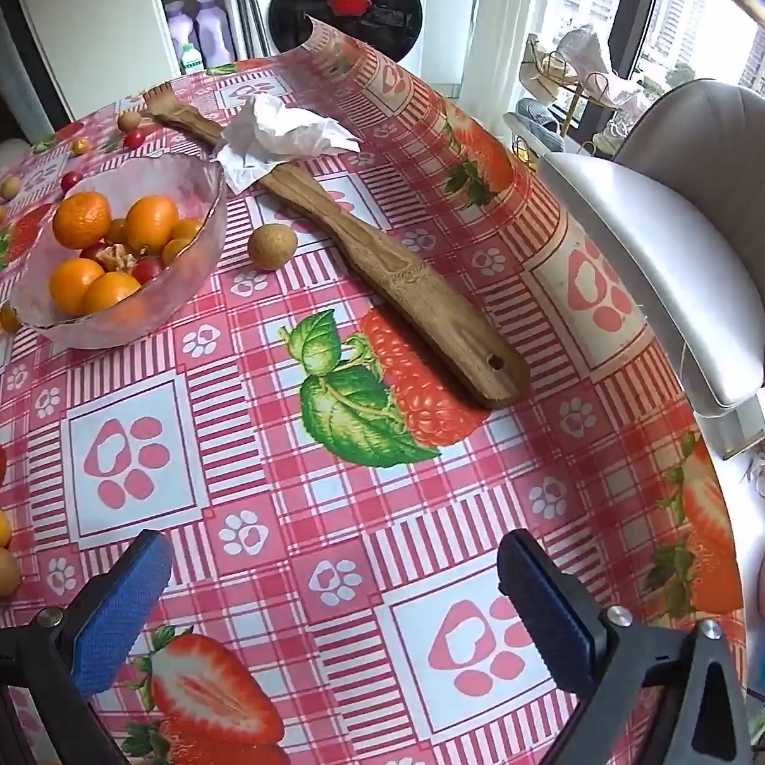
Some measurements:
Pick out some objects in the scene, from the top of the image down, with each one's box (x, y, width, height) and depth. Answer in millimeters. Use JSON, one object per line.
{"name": "wooden spatula", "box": [144, 83, 385, 326], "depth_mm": 161}
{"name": "crumpled white tissue", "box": [216, 94, 144, 99], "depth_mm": 185}
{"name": "red cherry tomato", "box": [123, 128, 24, 22], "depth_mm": 248}
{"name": "glass bowl", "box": [9, 153, 218, 197], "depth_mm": 180}
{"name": "red cherry tomato", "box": [132, 256, 31, 29], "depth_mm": 168}

